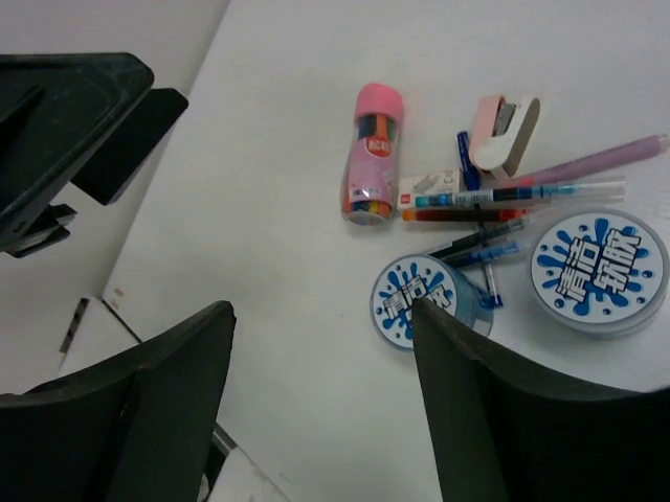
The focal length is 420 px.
### From the camera's view, which way, left or right, would the pen at [608, 187] need to slide to meet the gripper?
Options: left | right
left

### Splitting the photo down the middle, which half would be safe to throw away if the pen at [608, 187] is needed, left or right?
Options: left | right
left

